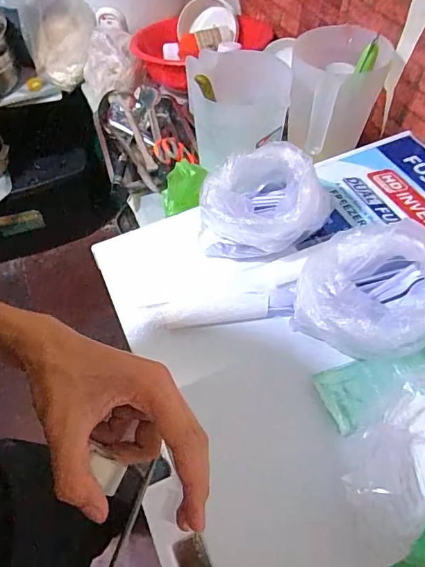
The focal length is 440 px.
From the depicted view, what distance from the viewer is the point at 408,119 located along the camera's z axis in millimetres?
844

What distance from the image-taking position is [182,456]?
276mm

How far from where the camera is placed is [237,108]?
69.9 centimetres

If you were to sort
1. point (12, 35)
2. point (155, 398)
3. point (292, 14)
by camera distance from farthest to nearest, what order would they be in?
point (12, 35), point (292, 14), point (155, 398)

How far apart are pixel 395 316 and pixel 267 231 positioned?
0.171 meters

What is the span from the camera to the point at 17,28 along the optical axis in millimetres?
1131

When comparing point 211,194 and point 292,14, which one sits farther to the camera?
point 292,14

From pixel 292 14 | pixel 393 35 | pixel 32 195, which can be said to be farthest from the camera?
pixel 32 195

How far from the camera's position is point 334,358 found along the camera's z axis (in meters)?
0.530

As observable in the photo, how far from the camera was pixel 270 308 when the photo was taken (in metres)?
0.566

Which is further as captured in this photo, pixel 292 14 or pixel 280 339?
pixel 292 14

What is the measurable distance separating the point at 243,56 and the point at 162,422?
70.1cm

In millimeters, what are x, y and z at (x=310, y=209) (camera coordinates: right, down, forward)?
(120, -93, 547)

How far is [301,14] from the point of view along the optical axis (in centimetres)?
99.5

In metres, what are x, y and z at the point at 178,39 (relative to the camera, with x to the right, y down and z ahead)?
(-0.094, -0.663, 1.160)

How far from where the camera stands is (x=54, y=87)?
1.185m

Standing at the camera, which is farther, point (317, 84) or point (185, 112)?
point (185, 112)

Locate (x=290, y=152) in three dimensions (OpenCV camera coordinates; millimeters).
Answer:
(105, -178, 592)

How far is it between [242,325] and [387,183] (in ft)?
1.149

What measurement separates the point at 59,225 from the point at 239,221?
1202 millimetres

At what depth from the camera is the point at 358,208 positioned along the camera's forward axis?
2.235ft

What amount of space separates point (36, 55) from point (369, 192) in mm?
988

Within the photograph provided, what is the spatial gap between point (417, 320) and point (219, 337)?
0.227 metres
